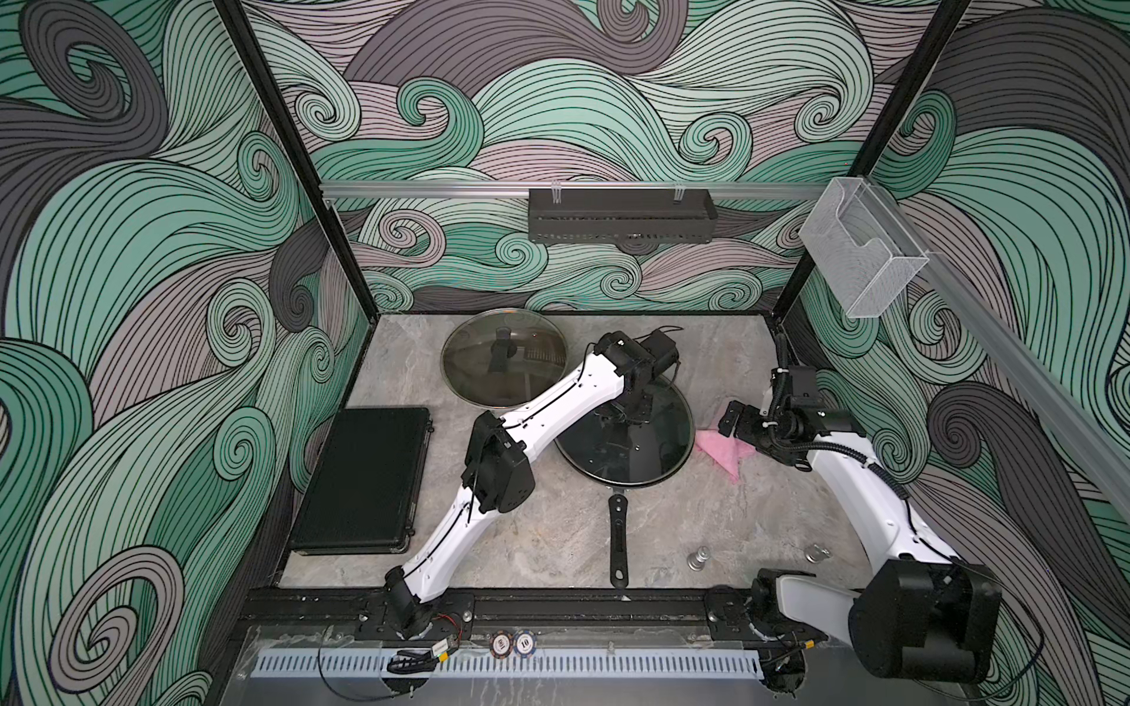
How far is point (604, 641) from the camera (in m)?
0.728
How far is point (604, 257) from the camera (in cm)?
113.1
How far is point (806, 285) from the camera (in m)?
1.154
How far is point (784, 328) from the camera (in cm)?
126.6
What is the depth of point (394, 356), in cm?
113.8
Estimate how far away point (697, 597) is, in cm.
77.8
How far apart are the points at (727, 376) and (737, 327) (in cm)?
19.1
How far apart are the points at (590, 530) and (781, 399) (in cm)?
44.4
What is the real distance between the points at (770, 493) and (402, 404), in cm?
85.4
